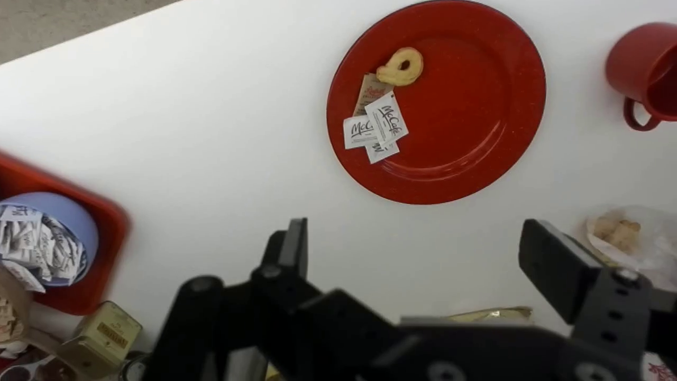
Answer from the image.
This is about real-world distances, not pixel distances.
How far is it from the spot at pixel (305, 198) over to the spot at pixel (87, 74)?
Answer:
About 0.319 m apart.
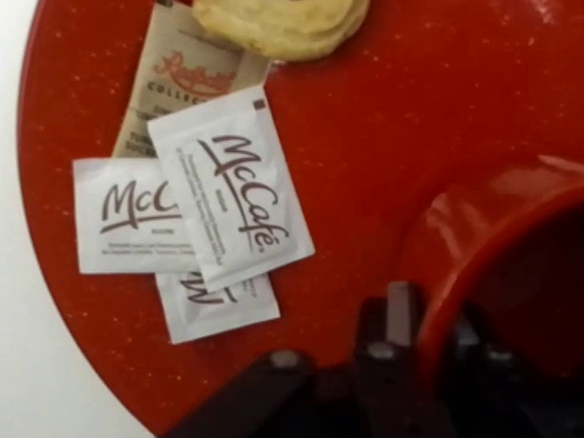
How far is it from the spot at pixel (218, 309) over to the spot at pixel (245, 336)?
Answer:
About 0.016 m apart.
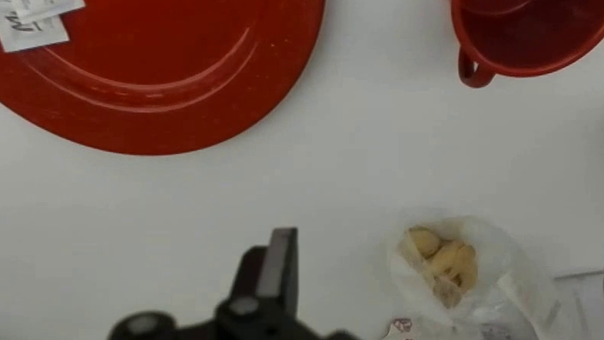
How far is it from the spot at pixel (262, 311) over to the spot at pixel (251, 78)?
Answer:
About 0.303 m apart.
